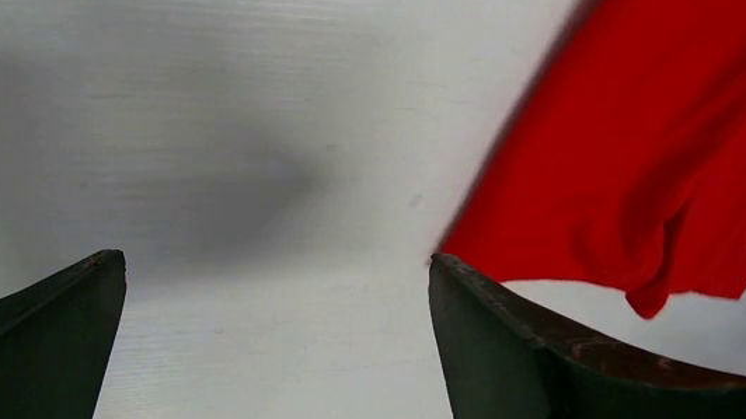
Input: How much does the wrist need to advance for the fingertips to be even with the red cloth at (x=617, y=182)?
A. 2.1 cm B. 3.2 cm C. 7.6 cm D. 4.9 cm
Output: C
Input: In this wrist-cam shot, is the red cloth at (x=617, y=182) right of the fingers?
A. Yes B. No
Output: A
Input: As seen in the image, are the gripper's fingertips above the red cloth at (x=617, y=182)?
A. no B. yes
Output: A
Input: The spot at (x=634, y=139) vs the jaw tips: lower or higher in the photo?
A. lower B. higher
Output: B
